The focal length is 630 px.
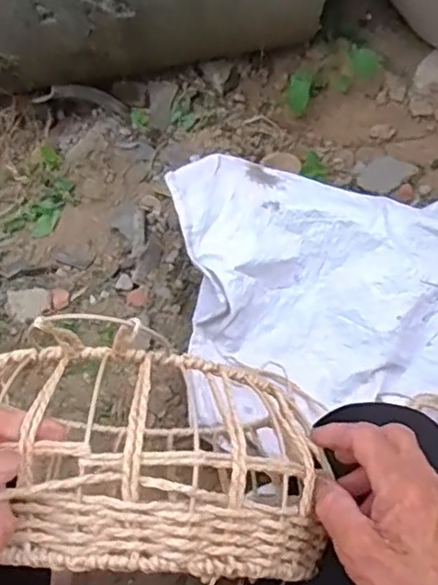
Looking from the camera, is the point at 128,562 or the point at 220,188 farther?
the point at 220,188

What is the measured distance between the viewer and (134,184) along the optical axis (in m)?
1.223

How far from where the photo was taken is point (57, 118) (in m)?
1.308

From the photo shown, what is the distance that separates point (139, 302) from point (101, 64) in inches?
19.71

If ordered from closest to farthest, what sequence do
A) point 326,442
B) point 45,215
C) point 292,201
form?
point 326,442 → point 292,201 → point 45,215

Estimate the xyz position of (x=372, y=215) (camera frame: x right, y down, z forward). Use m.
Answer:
(0.229, -0.116, 0.959)

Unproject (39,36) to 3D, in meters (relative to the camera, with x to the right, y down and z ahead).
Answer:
(-0.312, -0.441, 1.066)

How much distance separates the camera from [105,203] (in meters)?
1.197

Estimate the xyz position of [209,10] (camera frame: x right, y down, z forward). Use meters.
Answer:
(-0.018, -0.495, 1.106)

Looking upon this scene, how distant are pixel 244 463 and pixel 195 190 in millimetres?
660

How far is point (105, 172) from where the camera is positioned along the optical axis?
123.7 centimetres

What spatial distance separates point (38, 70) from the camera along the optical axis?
1148 millimetres

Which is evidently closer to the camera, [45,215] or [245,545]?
[245,545]

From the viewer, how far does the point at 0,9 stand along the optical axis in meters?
1.013

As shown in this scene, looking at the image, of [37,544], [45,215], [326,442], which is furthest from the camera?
[45,215]

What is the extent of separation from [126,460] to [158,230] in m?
0.842

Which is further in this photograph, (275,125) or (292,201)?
(275,125)

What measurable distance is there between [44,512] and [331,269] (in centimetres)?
71.6

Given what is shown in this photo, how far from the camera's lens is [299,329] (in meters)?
0.964

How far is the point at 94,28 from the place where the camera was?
108.3 centimetres

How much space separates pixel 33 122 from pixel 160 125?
257 mm

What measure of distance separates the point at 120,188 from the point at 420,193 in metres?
0.564

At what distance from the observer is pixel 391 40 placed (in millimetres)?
1371
